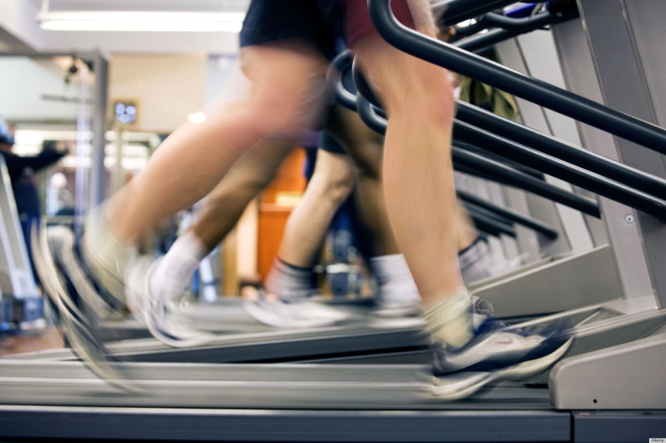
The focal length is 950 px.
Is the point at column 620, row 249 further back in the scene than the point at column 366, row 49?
Yes.
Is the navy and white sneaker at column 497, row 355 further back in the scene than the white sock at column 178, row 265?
No.
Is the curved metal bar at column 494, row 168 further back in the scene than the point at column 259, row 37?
Yes.
